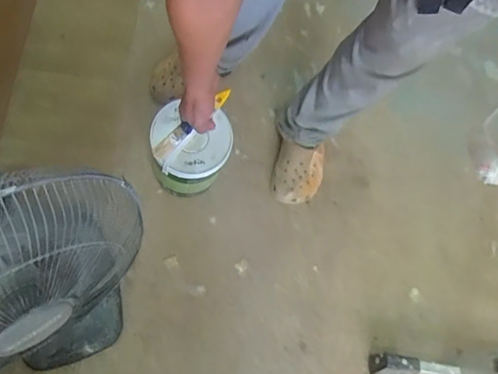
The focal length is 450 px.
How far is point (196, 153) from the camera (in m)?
0.946
